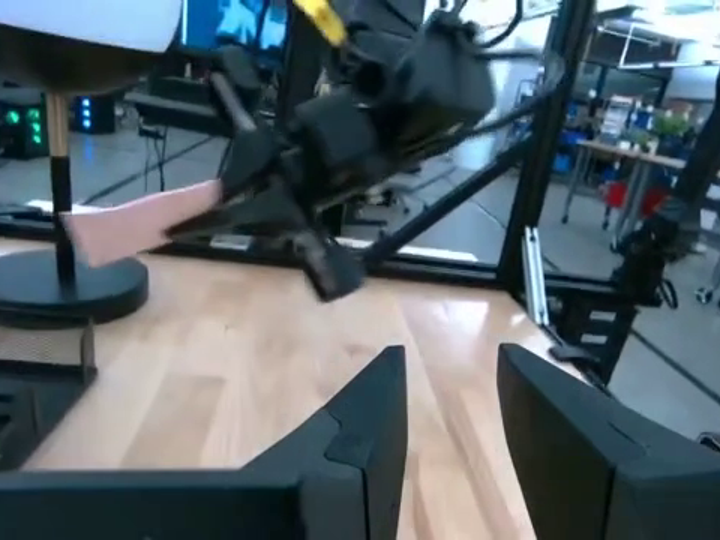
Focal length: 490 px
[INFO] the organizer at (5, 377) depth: 14.4in.
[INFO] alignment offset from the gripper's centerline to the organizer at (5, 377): 12.4in to the left, then 5.6in down.
